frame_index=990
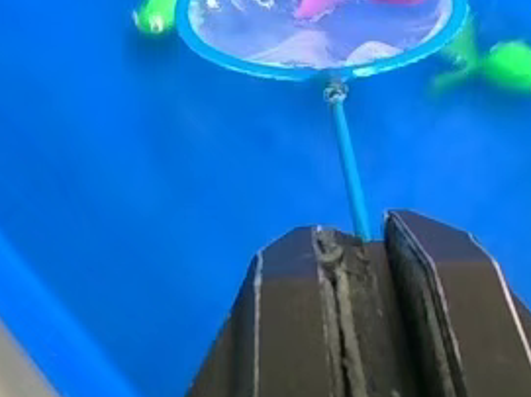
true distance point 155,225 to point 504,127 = 109 millimetres
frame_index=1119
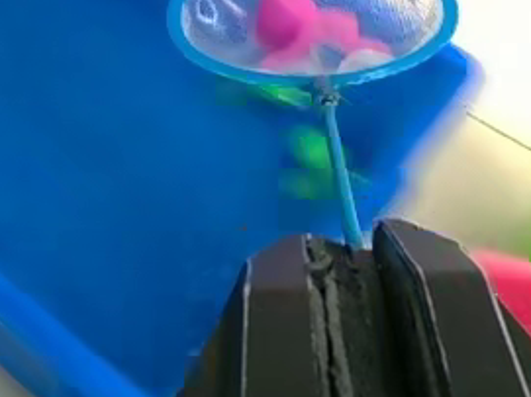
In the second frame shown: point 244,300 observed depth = 70 millimetres
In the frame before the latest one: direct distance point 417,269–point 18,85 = 210 millimetres
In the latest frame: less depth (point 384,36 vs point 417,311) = point 417,311
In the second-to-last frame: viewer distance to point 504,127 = 232 millimetres
